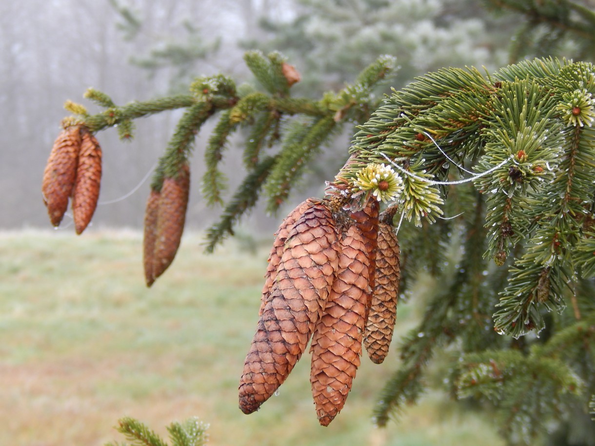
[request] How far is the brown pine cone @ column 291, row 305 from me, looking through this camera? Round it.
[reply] 40 centimeters.
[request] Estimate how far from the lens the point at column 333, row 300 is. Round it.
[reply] 42 centimeters.
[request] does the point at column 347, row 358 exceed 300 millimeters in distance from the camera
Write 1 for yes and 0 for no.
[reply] 1
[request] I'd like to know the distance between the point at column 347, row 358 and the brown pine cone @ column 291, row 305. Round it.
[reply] 5 centimeters.
